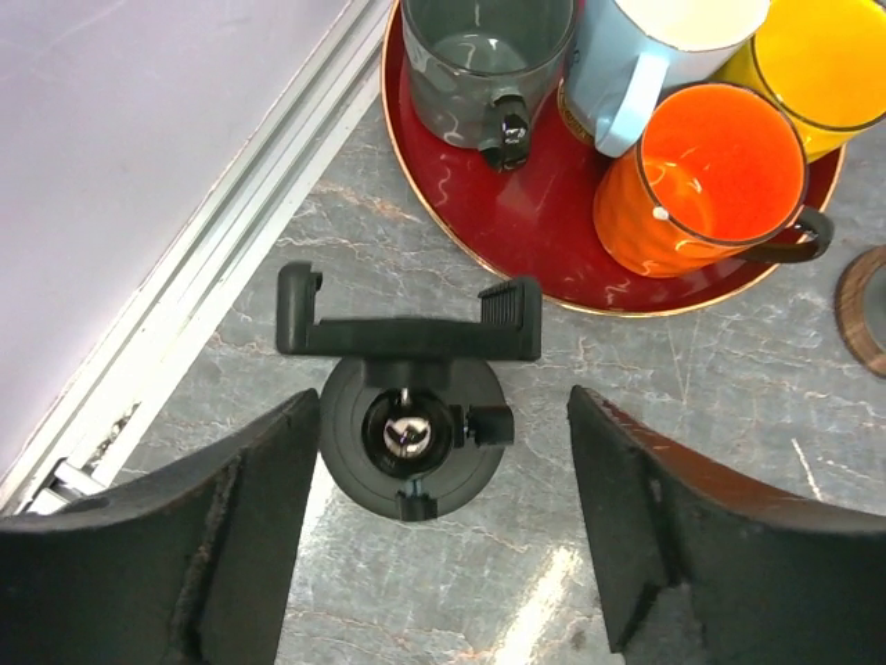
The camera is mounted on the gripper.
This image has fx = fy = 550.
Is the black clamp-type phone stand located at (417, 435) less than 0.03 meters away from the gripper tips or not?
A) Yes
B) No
A) Yes
